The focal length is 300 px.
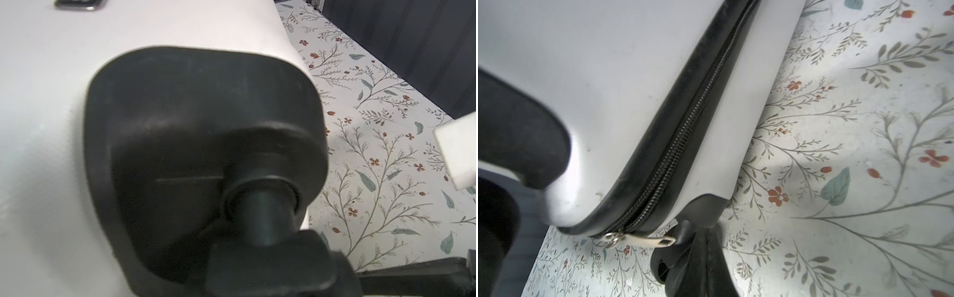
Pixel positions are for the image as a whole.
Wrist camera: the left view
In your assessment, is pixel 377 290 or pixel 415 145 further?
pixel 415 145

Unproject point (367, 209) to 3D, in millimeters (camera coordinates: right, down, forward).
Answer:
(152, 68, 331)

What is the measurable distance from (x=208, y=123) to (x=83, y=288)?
60 mm

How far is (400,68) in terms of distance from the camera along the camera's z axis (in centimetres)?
57.8

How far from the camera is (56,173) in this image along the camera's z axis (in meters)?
0.084

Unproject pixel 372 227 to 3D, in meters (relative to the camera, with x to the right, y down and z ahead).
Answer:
(0.151, 0.084, 0.315)

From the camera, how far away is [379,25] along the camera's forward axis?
1.945 ft

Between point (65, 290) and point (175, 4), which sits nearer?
point (65, 290)

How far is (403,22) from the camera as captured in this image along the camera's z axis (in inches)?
21.46

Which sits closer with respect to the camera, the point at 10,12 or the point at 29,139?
the point at 29,139

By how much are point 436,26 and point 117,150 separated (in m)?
0.589

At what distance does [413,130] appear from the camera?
420mm

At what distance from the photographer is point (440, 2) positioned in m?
0.475

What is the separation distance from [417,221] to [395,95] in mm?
223

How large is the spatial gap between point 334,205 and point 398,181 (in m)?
0.098

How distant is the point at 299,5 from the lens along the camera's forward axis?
0.647 metres

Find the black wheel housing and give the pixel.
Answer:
(197, 151)

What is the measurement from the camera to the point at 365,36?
2.073ft
